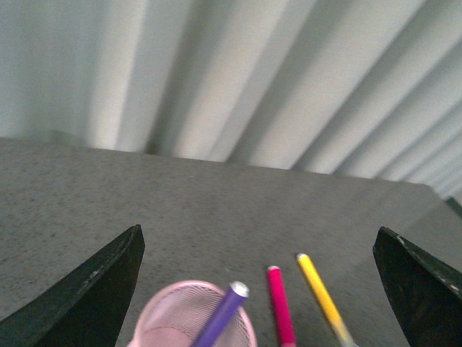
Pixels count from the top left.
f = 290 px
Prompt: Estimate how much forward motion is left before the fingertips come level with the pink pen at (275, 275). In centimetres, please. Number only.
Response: 20.1

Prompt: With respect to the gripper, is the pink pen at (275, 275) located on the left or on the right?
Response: right

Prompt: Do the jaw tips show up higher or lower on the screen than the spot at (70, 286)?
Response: higher

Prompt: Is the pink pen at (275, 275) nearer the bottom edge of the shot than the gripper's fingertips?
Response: yes

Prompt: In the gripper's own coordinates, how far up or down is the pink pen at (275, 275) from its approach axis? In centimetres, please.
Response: down by 24.8

